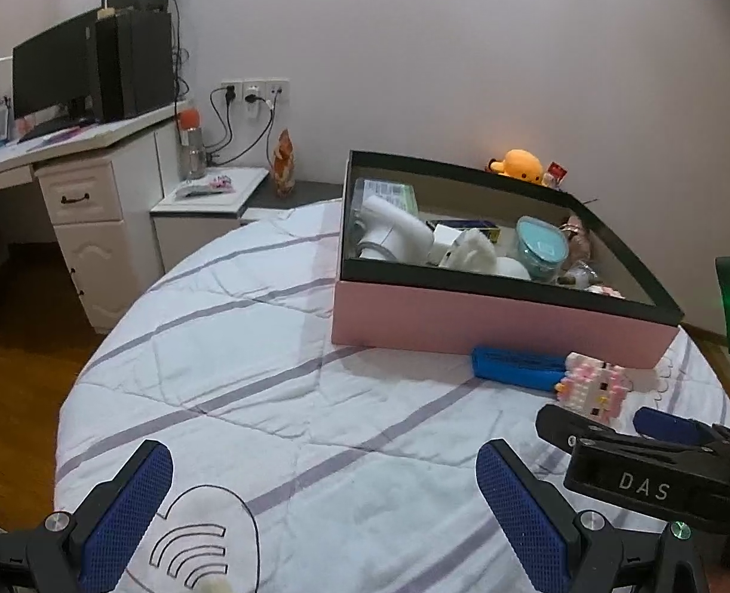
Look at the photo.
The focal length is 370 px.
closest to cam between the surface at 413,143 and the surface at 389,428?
The surface at 389,428.
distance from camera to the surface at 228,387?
183 mm.
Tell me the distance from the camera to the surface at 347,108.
1187 mm.
